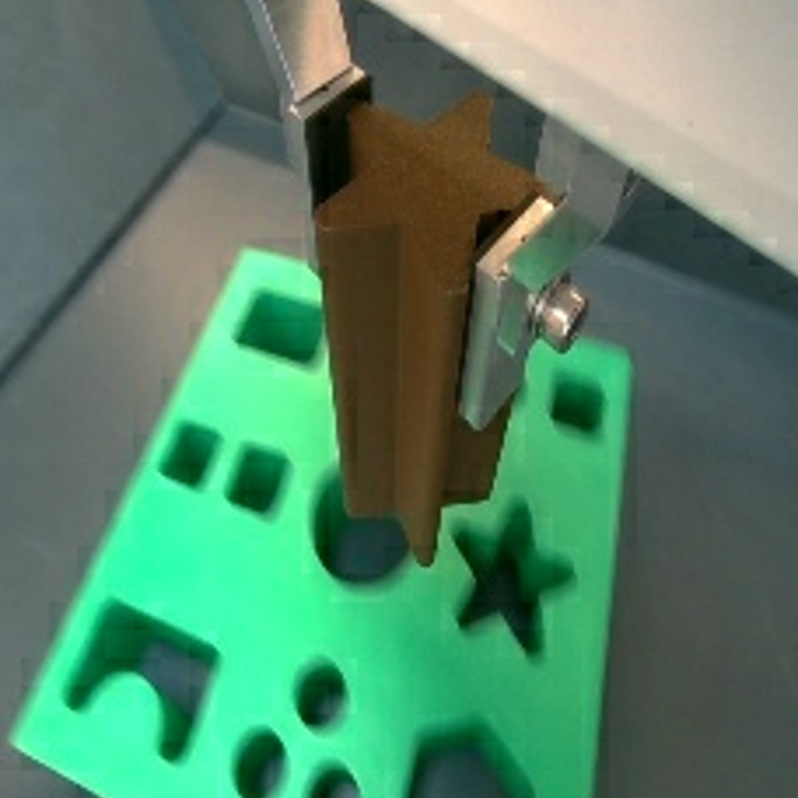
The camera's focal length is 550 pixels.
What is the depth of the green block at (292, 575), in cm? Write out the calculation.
Physical span ≈ 23.4 cm
Edge pixels: (110, 526), (604, 660)
Span in the image = √((604 - 110)² + (660 - 526)²) = 512 px
Depth = focal length · physical span / span in the image = 550 · 23.4 / 512 = 25.1 cm
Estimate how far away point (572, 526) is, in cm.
25.4
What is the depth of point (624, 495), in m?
0.31
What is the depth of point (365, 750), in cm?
22.0
